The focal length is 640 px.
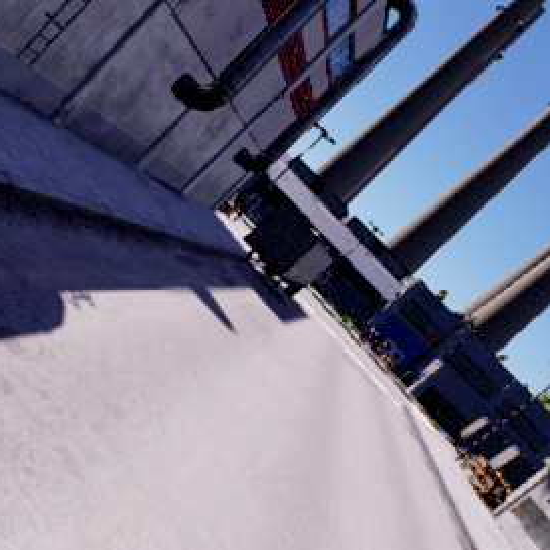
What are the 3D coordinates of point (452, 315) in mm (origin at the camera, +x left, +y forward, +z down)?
(-20672, 81809, 5006)

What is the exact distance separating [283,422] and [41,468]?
10.1 meters

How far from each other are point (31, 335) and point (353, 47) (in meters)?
34.5

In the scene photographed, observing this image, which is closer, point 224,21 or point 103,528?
point 103,528

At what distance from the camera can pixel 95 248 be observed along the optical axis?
13.4m

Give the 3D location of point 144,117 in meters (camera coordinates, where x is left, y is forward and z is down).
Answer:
(5.17, 24.55, -6.04)

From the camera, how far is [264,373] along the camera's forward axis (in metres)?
18.2

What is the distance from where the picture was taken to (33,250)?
10.1m

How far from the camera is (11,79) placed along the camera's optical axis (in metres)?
16.4

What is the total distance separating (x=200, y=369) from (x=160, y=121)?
51.2 feet

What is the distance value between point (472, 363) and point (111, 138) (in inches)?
2621

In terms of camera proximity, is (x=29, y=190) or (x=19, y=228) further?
(x=29, y=190)

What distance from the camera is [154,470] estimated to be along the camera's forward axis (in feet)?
25.9

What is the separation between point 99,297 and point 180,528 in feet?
16.6

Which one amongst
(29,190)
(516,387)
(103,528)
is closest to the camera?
(103,528)

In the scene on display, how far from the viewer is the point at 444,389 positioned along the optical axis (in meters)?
73.9

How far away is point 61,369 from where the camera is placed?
25.6 feet

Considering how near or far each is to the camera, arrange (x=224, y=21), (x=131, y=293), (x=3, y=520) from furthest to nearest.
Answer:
(x=224, y=21) → (x=131, y=293) → (x=3, y=520)

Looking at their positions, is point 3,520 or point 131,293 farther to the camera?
point 131,293

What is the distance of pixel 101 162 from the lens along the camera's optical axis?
20864 millimetres

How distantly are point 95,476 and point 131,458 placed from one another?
1031 millimetres

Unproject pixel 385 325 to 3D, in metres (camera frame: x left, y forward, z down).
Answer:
(-13.05, 82.58, 6.36)

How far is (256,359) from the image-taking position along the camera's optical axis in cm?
1877
